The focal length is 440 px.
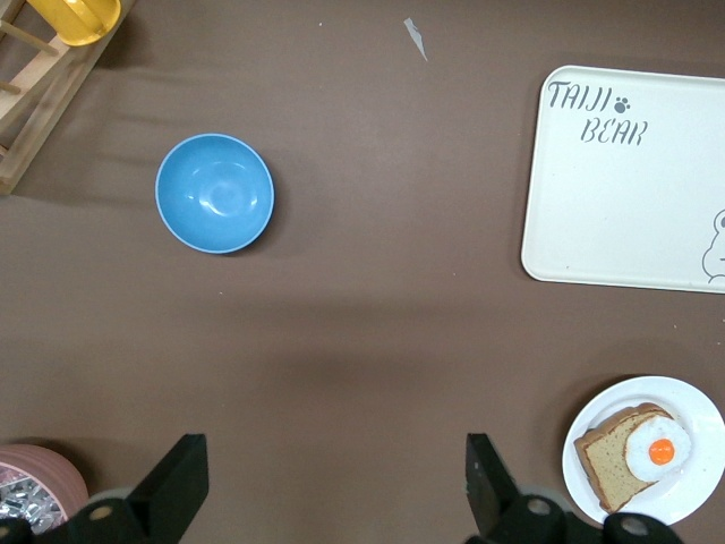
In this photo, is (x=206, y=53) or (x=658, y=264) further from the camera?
(x=658, y=264)

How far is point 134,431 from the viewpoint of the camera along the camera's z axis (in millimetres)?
593

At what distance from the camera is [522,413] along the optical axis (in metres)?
0.601

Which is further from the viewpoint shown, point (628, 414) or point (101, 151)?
point (628, 414)

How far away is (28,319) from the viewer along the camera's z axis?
1.866 feet

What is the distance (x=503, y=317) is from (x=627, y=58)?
1.175 feet

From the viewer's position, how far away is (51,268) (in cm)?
56.0

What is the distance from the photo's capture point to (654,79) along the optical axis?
54.1 centimetres

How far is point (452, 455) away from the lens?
0.607 meters

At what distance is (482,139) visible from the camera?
0.550m

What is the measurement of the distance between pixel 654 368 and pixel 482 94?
17.19 inches

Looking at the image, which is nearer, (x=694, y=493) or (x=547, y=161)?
(x=547, y=161)

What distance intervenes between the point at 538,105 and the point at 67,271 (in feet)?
2.087

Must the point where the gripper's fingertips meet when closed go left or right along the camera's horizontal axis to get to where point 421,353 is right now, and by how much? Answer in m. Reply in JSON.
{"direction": "right", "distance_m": 0.085}

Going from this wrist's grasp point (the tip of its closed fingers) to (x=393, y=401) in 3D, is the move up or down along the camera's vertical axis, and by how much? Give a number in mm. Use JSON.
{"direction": "down", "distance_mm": 107}

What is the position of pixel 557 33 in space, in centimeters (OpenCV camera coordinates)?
(23.6, -30.0, 53.5)

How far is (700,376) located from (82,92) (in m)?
0.890

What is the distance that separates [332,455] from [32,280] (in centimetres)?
45.6

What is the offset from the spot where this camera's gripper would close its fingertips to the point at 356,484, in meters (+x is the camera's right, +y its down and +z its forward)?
(-0.003, 0.227, 0.446)

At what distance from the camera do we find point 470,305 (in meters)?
0.579

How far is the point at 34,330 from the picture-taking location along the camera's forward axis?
0.571m

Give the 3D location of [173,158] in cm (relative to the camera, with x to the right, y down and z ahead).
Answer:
(-21.9, -13.6, 49.8)

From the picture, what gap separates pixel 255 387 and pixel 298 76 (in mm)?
402

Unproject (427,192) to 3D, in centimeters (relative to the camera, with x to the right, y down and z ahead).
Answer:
(7.8, -10.8, 55.8)

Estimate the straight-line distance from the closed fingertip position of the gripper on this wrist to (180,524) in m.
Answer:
0.058
